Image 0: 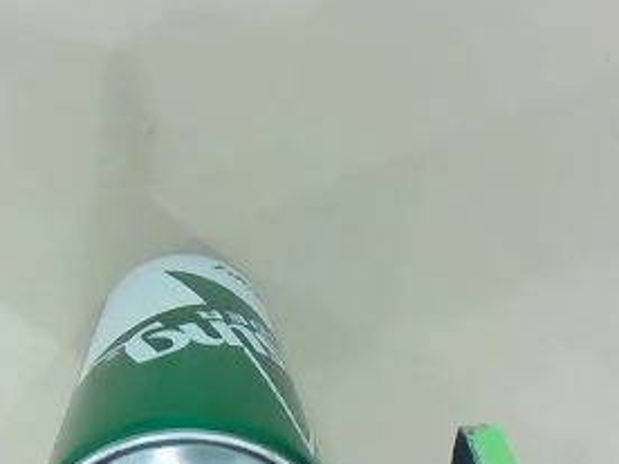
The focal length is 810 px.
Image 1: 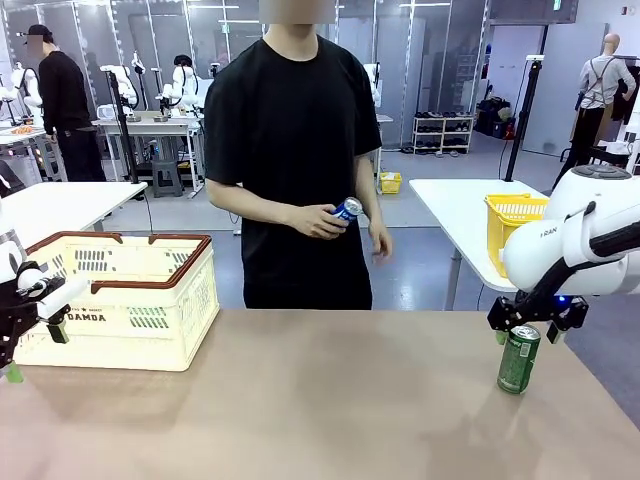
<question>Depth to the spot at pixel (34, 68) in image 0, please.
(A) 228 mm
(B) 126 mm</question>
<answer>A</answer>
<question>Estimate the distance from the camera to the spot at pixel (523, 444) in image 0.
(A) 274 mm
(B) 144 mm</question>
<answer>A</answer>
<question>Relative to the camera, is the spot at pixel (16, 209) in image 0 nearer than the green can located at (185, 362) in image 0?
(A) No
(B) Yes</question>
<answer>A</answer>
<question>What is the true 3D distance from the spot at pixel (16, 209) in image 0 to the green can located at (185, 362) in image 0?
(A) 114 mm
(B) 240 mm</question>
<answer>A</answer>
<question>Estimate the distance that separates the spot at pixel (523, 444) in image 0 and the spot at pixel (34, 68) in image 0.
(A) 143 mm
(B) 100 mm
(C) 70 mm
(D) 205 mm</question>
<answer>D</answer>
